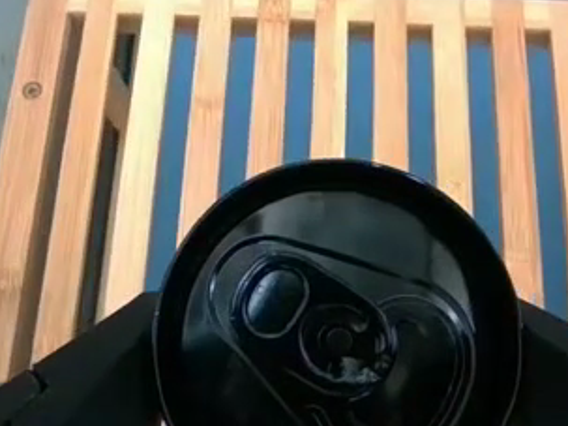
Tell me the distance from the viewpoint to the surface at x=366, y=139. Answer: 273 mm
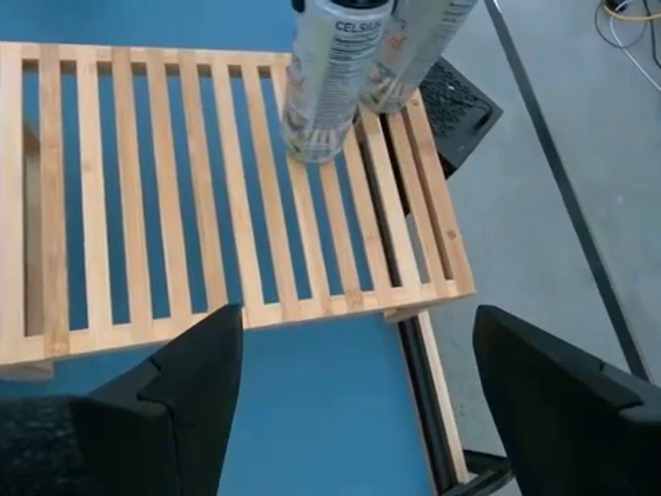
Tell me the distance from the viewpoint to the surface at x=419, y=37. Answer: 339 mm
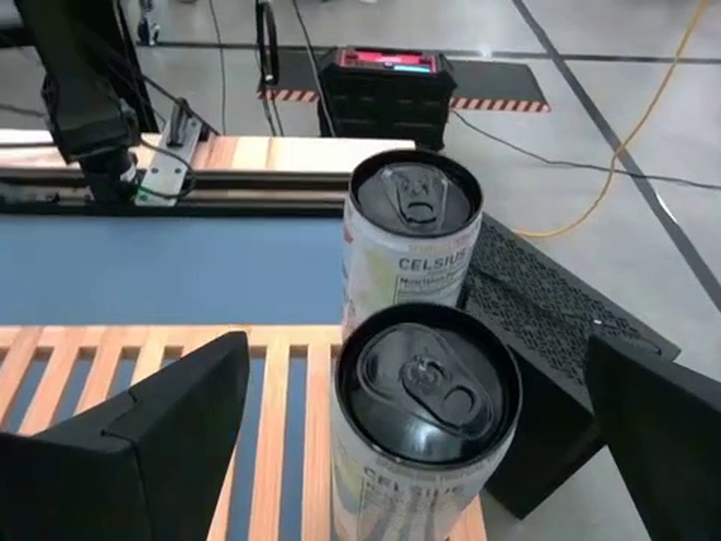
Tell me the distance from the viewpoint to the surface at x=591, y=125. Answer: 2364 mm
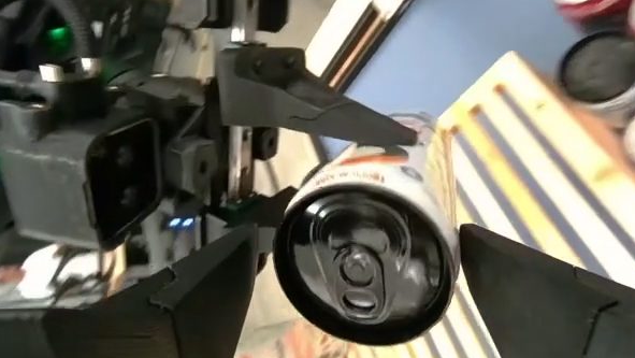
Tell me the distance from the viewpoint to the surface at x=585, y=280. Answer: 67 mm
